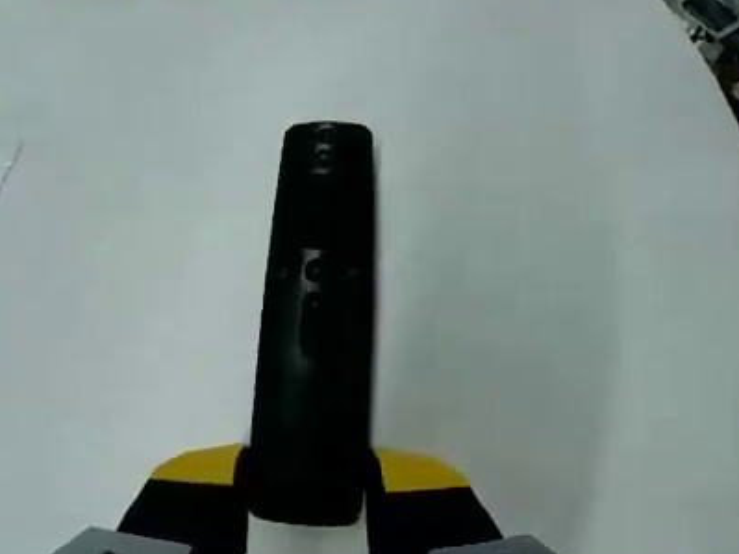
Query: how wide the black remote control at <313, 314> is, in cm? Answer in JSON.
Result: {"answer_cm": 3.6}
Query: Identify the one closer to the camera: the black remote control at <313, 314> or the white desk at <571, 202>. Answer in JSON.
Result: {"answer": "black remote control"}
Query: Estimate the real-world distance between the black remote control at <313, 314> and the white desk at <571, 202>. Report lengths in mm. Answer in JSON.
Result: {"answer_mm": 140}
